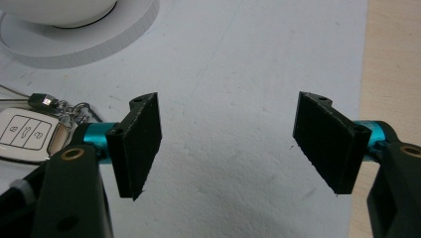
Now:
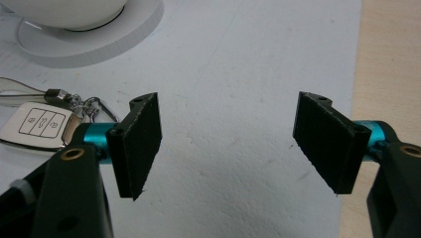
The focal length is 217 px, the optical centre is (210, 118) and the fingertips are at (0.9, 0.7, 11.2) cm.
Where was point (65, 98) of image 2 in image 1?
[51, 104]
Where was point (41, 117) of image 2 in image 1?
[24, 126]
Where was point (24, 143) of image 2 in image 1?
[5, 155]
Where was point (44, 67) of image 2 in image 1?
[29, 68]
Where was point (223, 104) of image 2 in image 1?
[223, 113]
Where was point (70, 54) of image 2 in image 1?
[58, 53]
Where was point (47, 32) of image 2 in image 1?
[32, 29]
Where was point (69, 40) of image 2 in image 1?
[56, 38]
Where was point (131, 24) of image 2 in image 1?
[124, 21]
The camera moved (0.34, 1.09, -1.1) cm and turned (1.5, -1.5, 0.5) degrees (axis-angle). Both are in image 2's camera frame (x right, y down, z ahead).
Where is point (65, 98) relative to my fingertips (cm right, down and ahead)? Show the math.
Same point in image 1: (51, 104)
Lens distortion: small
With the camera's turn undone = (51, 104) rotated by (-1.5, 1.5, -0.5) degrees = (60, 111)
Shift in y = 111 - 98 = 13 px
Pixels from centre = 111 - 118 = -7 px
Depth = (focal length × move down - pixels from centre × move ahead) / shift = (217 × 1.09 - (-7) × (-1.1)) / 13 = (236.53 - 7.7) / 13 = 228.83 / 13 = 17.6 cm
Right of the camera = (x - centre x) × depth / focal length = (65 - 210) × 17.6 / 217 = -11.8 cm
Down from the camera = (y - centre y) × depth / focal length = (98 - 118) × 17.6 / 217 = -1.6 cm
Offset = (right, down, depth) - fingertips = (-11.8, -1.6, 17.6) - (0.9, 0.7, 11.2) = (-12.7, -2.3, 6.4) cm
Is that point where the fingertips would close? no
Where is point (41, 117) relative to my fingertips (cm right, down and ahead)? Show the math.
Same point in image 1: (24, 126)
Lens distortion: small
With the camera's turn undone = (24, 126) rotated by (-1.5, 1.5, -0.5) degrees = (33, 133)
Shift in y = 133 - 117 = 16 px
Pixels from centre = 133 - 118 = 15 px
Depth = (focal length × move down - pixels from centre × move ahead) / shift = (217 × 1.09 - 15 × (-1.1)) / 16 = (236.53 - (-16.5)) / 16 = 253.03 / 16 = 15.8 cm
Right of the camera = (x - centre x) × depth / focal length = (41 - 210) × 15.8 / 217 = -12.3 cm
Down from the camera = (y - centre y) × depth / focal length = (117 - 118) × 15.8 / 217 = -0.1 cm
Offset = (right, down, depth) - fingertips = (-12.3, -0.1, 15.8) - (0.9, 0.7, 11.2) = (-13.2, -0.8, 4.6) cm
Is that point where the fingertips would close? no
